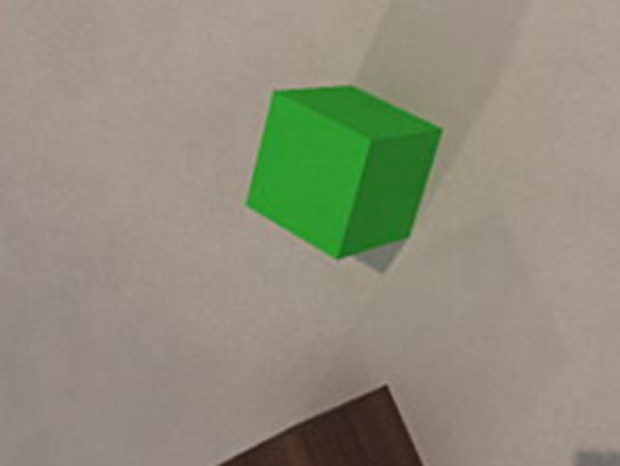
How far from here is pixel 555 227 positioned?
0.709ft

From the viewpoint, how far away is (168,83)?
0.959 ft

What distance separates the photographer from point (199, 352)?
0.995 ft

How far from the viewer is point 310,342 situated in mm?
272

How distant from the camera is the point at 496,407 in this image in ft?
0.772

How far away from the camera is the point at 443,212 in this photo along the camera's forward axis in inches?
9.28
